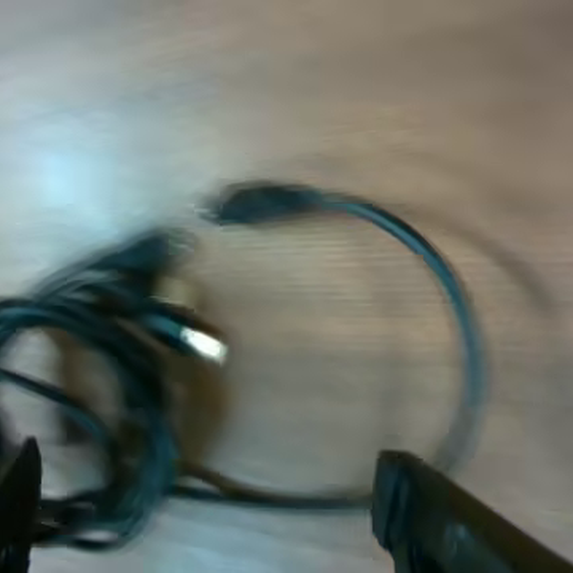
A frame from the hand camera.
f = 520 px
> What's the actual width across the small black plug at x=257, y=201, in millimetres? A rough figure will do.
16 mm
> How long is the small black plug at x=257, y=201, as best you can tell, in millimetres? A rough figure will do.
48 mm
